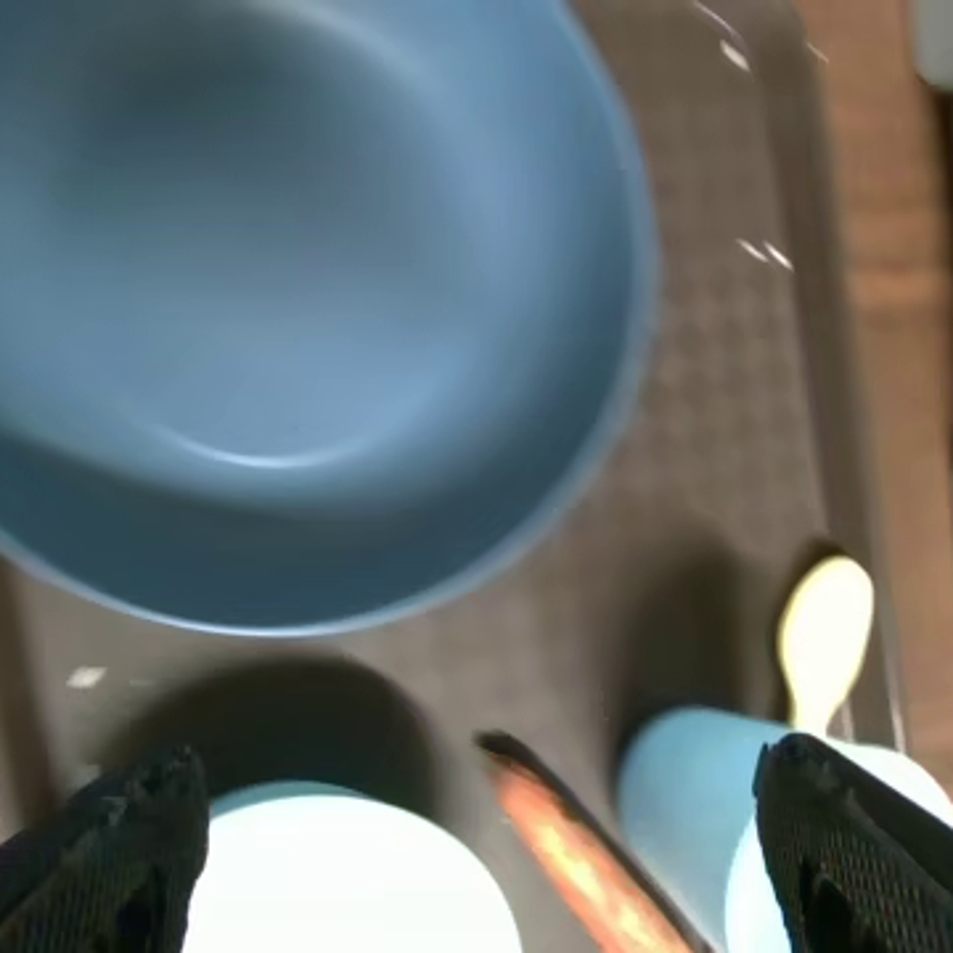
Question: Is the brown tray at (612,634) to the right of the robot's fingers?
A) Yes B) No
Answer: A)

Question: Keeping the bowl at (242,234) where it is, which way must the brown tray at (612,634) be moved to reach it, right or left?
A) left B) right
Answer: A)

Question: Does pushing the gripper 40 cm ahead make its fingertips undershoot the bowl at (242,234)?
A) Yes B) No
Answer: B)

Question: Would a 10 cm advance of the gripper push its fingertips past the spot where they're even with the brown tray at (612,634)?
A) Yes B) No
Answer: B)

